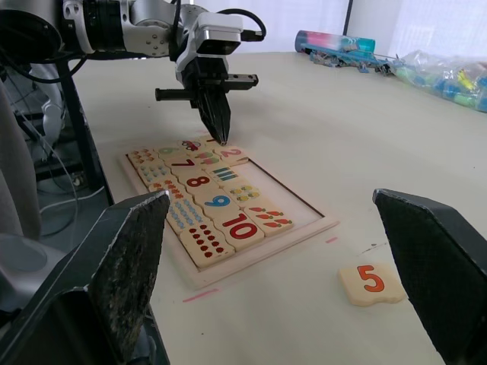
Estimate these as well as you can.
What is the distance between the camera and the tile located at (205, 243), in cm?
It's about 20.8 cm away.

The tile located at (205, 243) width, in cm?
My estimate is 2.8 cm.

